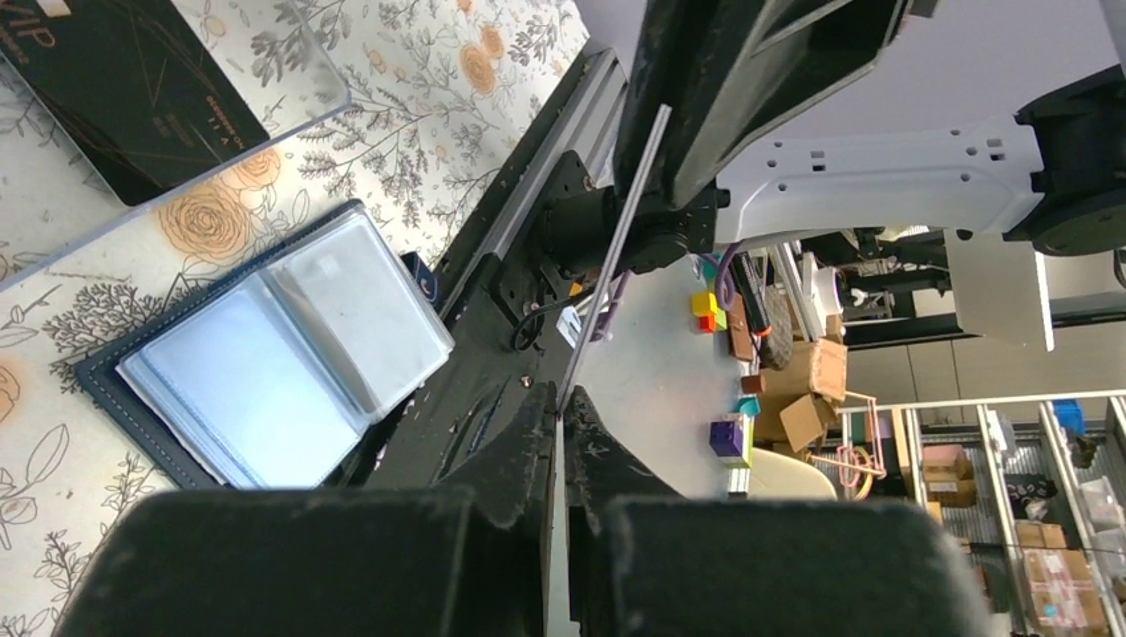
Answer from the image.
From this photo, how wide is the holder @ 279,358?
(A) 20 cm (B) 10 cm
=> (B)
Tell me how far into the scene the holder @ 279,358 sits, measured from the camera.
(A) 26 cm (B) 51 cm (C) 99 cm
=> (A)
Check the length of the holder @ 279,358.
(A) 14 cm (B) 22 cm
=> (A)
